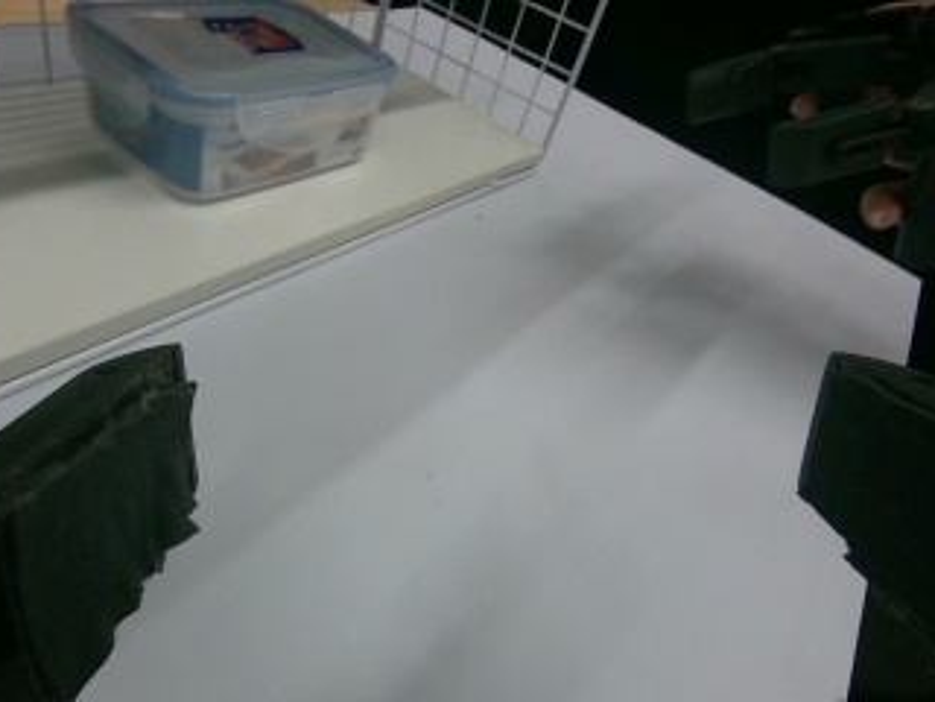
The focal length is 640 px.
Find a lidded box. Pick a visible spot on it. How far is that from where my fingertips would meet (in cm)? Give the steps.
Where the fingertips would meet: pixel (492, 393), depth ≈ 11.4 cm
Lidded box: pixel (226, 89), depth ≈ 23.9 cm
Ahead = object depth - fingertip depth = 23.9 - 11.4 = 12.5 cm
Right of the fingertips ≈ -9.0 cm
Down from the fingertips ≈ -10.7 cm
Straight-line distance = √(ahead² + right² + down²) = √(12.5² + (-9.0)² + (-10.7)²) = 18.8 cm
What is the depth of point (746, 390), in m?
0.307
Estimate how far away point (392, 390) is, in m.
0.241
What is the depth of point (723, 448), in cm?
27.1
